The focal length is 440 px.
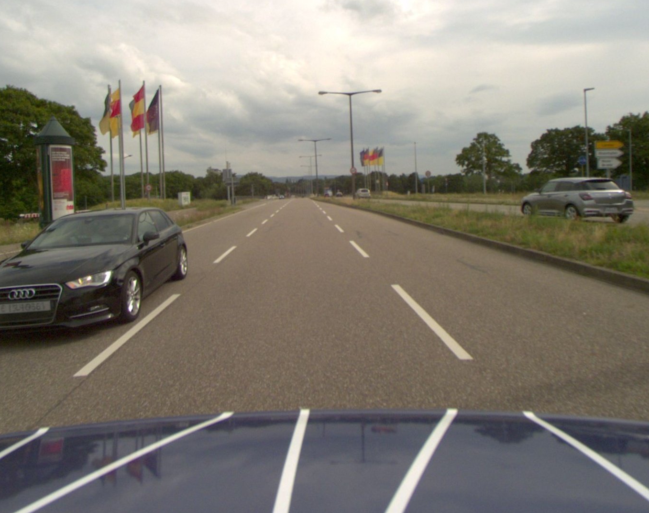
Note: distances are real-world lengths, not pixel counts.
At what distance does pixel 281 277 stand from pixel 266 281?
34 cm

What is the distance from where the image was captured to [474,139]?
235ft

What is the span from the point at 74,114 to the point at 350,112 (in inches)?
1023

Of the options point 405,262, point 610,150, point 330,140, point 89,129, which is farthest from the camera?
point 330,140

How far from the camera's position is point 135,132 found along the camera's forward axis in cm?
7117

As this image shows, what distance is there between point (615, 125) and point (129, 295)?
82349mm

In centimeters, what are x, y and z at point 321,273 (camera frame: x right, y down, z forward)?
(-9, 32, 930)

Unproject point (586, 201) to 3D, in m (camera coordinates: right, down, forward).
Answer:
(7.75, -1.68, 13.25)

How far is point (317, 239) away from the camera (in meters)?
15.6

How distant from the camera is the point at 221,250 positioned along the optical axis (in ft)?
42.6

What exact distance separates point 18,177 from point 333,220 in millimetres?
31086

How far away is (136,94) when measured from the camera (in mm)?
63765

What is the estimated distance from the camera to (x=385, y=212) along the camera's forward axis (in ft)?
79.9

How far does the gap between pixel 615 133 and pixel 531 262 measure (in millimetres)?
72056

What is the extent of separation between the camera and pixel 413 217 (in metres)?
20.2

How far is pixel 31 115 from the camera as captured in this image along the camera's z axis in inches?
1377

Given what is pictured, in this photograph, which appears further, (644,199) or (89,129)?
(89,129)

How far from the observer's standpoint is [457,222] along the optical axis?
1626cm

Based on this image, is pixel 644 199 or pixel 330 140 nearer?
pixel 644 199

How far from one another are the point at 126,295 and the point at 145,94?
6864cm

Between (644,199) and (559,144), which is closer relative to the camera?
(644,199)

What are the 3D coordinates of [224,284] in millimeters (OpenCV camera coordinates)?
(-1872, 483, 8098)

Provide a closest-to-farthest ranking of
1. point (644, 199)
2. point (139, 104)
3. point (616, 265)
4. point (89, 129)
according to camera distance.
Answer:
point (616, 265) → point (644, 199) → point (89, 129) → point (139, 104)
